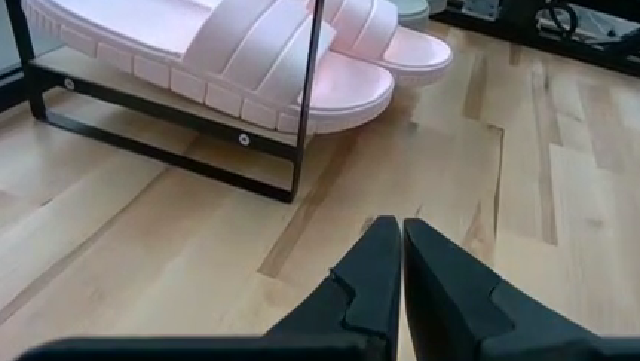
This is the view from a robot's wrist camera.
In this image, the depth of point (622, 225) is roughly 12.2 in.
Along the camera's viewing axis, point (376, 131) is 13.9 in out.
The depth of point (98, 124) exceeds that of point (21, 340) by 4.2 in.
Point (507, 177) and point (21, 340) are 11.4 in apart.
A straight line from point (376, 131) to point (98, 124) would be 7.4 in long.
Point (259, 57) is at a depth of 11.0 in.
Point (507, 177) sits 13.0 in from the camera.
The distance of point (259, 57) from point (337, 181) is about 3.6 in.
